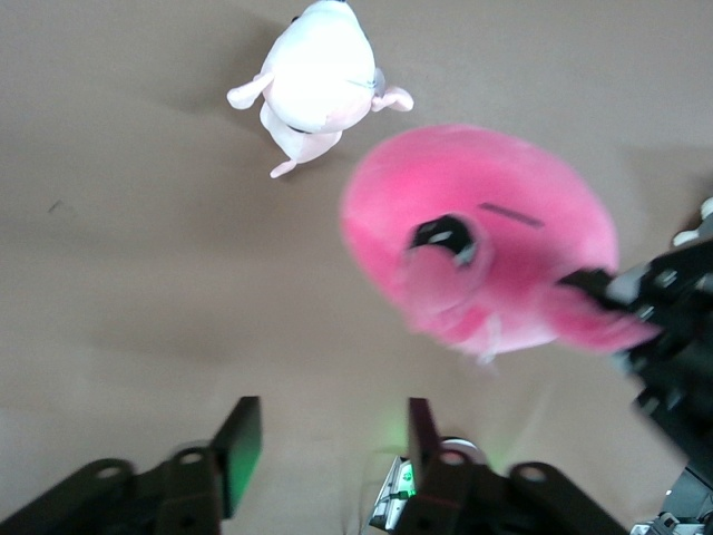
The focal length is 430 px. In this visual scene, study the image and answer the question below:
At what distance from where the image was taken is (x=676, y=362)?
0.712ft

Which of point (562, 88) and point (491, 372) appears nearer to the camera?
point (562, 88)

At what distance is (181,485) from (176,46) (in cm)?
48.9

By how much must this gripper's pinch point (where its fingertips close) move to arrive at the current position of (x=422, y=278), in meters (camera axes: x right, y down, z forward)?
(0.050, -0.059, 0.112)

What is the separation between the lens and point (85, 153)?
0.474 metres

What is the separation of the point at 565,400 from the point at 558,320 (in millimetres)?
676

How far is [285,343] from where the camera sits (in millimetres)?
624

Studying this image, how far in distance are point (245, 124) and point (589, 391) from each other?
0.788m

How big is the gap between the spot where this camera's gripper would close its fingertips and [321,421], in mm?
558

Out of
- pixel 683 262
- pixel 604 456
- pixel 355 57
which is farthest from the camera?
pixel 604 456

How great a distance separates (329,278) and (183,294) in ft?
0.634

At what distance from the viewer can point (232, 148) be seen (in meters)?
0.512

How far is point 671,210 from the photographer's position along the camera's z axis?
727 mm

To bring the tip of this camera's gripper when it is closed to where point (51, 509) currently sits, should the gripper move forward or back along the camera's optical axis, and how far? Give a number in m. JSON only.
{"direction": "back", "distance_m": 0.071}

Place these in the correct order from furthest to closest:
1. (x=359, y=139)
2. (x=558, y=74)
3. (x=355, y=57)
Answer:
(x=558, y=74) → (x=359, y=139) → (x=355, y=57)

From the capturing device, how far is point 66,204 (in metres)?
0.487

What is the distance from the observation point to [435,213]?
0.934 ft

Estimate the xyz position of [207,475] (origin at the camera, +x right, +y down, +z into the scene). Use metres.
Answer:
(-0.038, 0.051, 0.107)

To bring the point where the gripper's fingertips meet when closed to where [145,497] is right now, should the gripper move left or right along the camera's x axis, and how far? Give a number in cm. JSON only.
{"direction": "left", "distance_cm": 4.3}

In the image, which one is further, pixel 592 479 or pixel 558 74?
pixel 592 479

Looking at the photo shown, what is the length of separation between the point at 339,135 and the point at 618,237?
0.516 m

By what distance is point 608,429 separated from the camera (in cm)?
90.1

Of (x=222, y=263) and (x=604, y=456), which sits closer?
(x=222, y=263)

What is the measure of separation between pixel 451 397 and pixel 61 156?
0.656 metres

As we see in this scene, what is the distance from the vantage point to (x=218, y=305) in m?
0.578

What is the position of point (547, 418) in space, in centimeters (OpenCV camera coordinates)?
(36.5, 28.4, 83.5)

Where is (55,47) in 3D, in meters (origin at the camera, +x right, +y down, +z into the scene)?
(-0.309, -0.228, 0.435)
